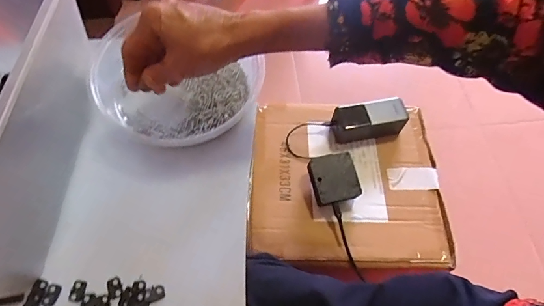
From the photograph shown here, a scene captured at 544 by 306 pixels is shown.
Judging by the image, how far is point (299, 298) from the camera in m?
0.441

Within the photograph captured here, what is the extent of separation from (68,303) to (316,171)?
0.394 m

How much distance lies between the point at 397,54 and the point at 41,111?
379 mm

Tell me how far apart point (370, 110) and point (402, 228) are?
0.215 m

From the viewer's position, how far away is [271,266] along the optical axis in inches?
19.24

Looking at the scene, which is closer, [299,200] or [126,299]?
[126,299]

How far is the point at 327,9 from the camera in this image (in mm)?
293

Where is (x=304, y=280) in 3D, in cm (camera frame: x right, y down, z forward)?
(4.2, 16.5, 47.4)

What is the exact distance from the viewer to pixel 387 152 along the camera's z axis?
685 millimetres

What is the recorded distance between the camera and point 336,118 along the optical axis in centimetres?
67.7

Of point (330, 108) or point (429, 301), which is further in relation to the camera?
point (330, 108)

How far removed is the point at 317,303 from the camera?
439 millimetres

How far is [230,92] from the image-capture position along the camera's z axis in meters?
0.420

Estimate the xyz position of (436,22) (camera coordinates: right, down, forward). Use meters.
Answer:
(0.131, -0.103, 0.288)

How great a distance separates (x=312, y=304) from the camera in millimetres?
437

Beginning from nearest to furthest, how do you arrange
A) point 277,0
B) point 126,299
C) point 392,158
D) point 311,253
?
point 126,299 < point 311,253 < point 392,158 < point 277,0

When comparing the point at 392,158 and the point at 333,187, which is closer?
the point at 333,187

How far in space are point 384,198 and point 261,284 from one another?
0.964ft

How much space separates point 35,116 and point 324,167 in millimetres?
409

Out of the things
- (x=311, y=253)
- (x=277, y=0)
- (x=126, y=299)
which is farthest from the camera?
(x=277, y=0)

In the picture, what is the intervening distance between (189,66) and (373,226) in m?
0.434

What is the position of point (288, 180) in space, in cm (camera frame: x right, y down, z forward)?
(3.0, 4.9, 64.9)

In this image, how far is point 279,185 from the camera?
645mm
